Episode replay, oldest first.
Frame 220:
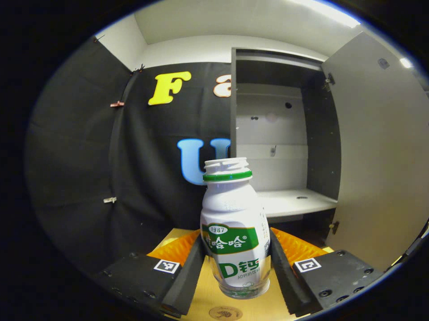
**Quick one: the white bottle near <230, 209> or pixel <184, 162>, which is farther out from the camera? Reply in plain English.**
Pixel <184, 162> is more distant.

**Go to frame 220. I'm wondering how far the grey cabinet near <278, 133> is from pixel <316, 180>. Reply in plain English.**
It comes to 29.3 cm.

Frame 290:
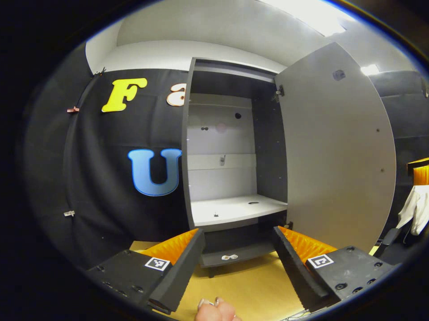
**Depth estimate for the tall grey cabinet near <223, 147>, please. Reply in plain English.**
Around 67.3 cm.

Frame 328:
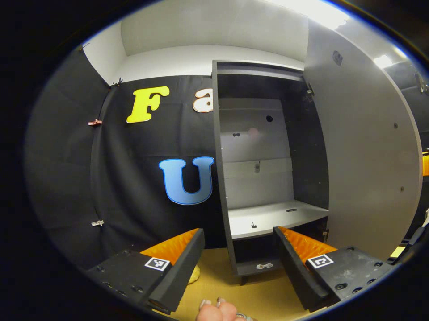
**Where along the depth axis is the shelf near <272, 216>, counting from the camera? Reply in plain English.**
Roughly 43.0 cm.

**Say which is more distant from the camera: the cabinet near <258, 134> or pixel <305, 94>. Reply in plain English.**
The cabinet near <258, 134> is further away.

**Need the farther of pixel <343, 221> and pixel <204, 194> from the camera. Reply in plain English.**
Pixel <204, 194> is farther.

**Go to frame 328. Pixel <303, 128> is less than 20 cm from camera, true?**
No.

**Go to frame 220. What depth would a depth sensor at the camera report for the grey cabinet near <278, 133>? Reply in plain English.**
59.3 cm or so.

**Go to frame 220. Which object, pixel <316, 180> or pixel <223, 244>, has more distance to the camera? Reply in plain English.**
It would be pixel <316, 180>.

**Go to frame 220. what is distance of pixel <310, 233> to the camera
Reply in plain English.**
It's roughly 42.1 cm from the lens.

